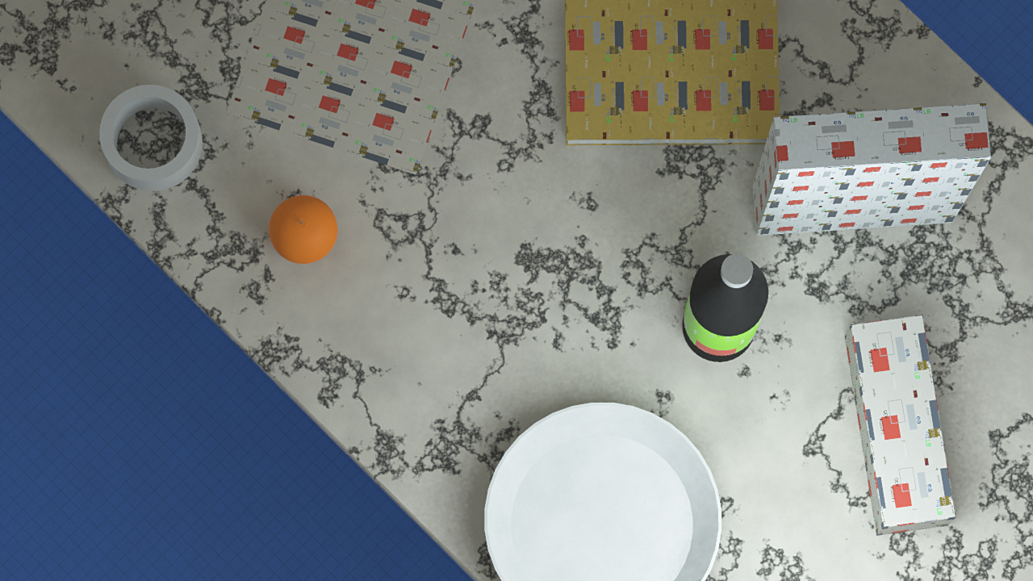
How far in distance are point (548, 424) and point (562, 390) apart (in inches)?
2.29

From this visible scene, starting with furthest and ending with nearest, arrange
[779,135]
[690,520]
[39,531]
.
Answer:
[39,531]
[690,520]
[779,135]

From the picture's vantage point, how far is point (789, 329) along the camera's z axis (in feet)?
11.900

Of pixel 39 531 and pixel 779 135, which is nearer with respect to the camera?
pixel 779 135

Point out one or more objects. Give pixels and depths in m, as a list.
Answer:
- box (869, 169): 3.368 m
- bottle (725, 307): 3.407 m

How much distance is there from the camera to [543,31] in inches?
145.15

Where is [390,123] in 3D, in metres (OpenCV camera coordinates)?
(-0.132, -0.174, 3.667)

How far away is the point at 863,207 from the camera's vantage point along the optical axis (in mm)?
3543

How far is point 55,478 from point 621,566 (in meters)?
0.993

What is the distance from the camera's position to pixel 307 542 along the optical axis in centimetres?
429.1

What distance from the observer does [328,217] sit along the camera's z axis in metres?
3.593

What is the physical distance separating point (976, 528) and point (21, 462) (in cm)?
129.7

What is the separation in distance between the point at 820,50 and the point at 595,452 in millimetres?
488

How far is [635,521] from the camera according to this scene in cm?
358.5

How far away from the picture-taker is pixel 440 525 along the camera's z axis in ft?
11.771

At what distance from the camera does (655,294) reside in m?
3.634

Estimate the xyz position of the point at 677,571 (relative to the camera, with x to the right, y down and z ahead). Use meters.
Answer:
(0.164, 0.286, 3.575)

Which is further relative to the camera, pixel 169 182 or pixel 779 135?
pixel 169 182
